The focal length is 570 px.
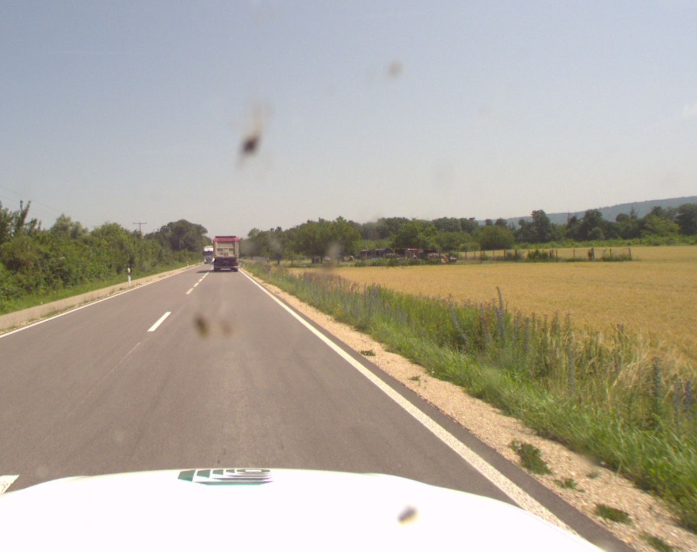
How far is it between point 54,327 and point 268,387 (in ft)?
27.8

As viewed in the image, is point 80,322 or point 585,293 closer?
point 80,322

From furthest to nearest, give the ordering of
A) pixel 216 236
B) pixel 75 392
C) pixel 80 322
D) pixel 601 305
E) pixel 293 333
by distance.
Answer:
1. pixel 216 236
2. pixel 601 305
3. pixel 80 322
4. pixel 293 333
5. pixel 75 392

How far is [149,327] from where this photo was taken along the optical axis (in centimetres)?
1187

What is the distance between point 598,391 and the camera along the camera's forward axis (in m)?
6.75

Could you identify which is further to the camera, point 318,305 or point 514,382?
point 318,305

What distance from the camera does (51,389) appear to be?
6.18m

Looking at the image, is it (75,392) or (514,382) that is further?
(514,382)

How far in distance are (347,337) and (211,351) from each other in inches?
121

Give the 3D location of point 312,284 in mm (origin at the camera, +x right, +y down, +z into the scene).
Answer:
(-1688, 344, 23395)

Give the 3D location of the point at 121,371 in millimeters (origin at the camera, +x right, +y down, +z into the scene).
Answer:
(-3046, 1273, 7116)

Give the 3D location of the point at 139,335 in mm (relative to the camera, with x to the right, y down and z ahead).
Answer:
(-4245, 1191, 10764)

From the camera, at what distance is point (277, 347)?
31.7 ft

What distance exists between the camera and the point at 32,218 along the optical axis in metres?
35.6

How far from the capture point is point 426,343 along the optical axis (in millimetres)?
9503

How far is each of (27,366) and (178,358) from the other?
2.29m

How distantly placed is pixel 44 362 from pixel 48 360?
192 millimetres

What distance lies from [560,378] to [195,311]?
10.2m

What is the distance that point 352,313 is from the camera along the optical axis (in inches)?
505

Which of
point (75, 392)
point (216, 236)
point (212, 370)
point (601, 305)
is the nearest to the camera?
point (75, 392)

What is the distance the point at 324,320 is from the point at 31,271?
18.2 m

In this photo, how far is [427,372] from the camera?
8.20 meters

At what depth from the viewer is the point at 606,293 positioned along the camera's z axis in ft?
85.9
